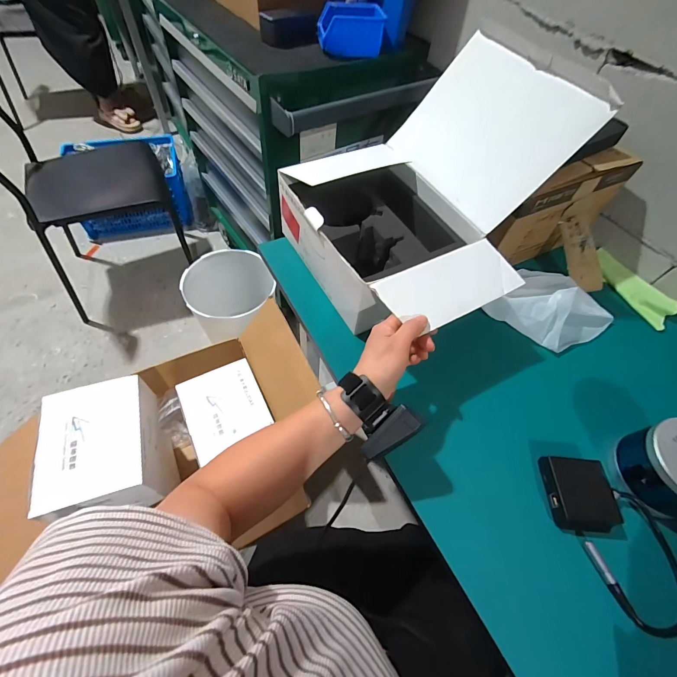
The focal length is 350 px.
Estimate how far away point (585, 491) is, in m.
0.404
